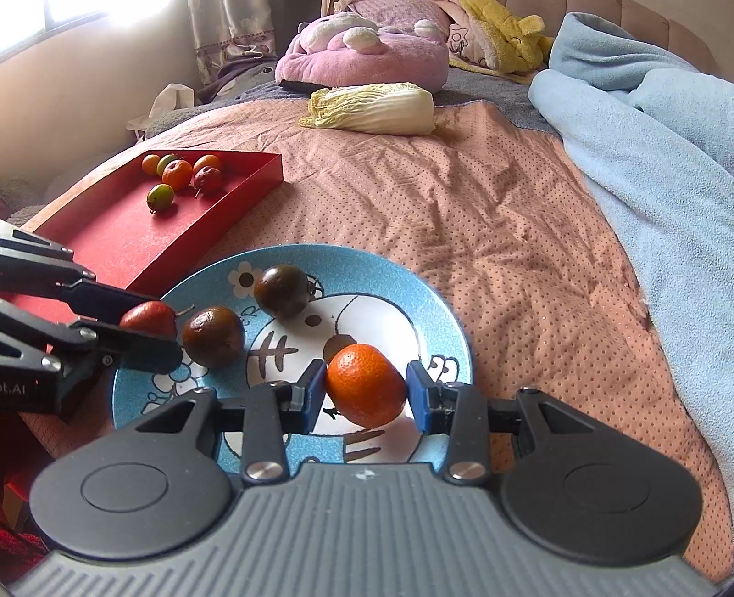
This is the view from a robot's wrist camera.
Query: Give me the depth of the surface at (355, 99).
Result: 434 millimeters
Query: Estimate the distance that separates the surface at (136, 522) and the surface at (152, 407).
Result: 160 millimeters
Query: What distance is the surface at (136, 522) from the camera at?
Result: 33 millimeters
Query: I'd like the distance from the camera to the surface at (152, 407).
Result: 162 millimeters
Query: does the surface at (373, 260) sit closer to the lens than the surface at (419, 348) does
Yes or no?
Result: no
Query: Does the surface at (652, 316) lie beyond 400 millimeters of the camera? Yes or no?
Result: no
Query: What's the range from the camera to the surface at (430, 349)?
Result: 198 millimeters
